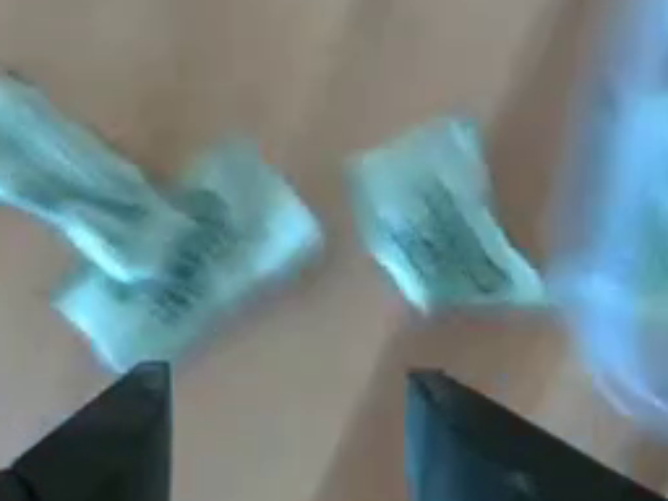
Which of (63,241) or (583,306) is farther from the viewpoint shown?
(583,306)

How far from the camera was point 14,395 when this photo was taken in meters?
0.200

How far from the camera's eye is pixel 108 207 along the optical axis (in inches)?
7.63

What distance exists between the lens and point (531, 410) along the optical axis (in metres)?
0.224

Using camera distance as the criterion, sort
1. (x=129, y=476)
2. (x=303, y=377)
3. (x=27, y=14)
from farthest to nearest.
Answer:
1. (x=303, y=377)
2. (x=27, y=14)
3. (x=129, y=476)

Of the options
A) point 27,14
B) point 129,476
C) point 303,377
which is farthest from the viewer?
point 303,377

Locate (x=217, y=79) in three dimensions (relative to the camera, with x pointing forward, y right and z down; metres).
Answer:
(0.199, -0.028, -0.040)

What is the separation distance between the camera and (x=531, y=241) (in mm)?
217

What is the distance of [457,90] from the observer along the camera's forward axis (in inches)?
8.25

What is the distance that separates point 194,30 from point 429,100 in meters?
0.059

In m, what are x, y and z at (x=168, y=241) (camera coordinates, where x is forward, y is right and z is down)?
(0.197, -0.040, -0.002)

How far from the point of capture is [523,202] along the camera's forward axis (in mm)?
216

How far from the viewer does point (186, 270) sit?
19.9 centimetres

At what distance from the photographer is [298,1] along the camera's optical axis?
20.0cm

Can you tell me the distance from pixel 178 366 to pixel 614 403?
11.2 centimetres

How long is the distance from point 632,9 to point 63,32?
136 mm

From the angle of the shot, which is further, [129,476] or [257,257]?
[257,257]

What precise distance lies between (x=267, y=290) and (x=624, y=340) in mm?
92

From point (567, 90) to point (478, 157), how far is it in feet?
0.089

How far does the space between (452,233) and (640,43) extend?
0.211ft

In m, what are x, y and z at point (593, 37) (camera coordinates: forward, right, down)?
(0.214, 0.061, -0.051)

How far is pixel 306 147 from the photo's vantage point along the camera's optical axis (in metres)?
0.205

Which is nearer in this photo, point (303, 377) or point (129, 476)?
point (129, 476)
